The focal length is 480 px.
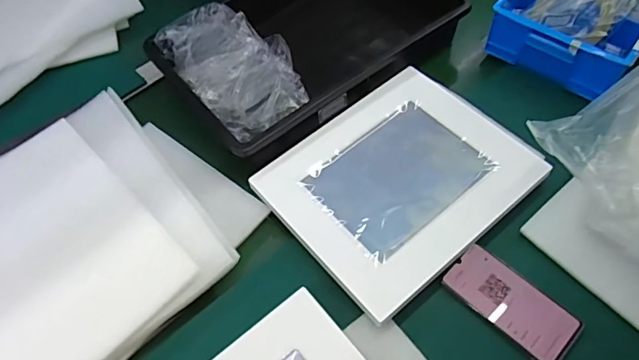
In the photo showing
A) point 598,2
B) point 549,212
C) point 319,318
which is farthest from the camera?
point 598,2

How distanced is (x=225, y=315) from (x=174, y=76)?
0.39 meters

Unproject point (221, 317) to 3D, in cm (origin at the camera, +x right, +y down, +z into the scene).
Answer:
(-11.6, 16.4, 57.6)

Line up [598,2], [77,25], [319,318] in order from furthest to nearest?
1. [77,25]
2. [598,2]
3. [319,318]

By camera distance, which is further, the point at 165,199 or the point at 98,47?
the point at 98,47

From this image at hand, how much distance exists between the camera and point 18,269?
1.876ft

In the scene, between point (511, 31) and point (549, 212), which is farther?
point (511, 31)

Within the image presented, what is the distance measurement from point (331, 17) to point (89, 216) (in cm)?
56.2

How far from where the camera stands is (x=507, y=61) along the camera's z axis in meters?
0.74

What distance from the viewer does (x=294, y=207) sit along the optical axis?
618mm

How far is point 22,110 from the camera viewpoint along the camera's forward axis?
74.9 cm

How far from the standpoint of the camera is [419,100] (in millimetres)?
684

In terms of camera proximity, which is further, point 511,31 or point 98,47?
point 98,47

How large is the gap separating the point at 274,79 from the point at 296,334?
0.38 m

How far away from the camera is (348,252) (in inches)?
22.79

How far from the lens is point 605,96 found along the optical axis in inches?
22.39

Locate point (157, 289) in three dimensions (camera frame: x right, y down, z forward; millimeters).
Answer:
(-182, 124, 545)

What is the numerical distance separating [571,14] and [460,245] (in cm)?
40.8

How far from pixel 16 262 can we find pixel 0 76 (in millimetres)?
364

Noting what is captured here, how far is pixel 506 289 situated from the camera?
0.56m

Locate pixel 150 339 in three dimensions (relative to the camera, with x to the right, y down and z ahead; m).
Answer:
(-0.195, 0.184, 0.557)

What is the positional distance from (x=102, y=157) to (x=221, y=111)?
0.17 meters

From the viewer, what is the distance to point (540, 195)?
612 millimetres
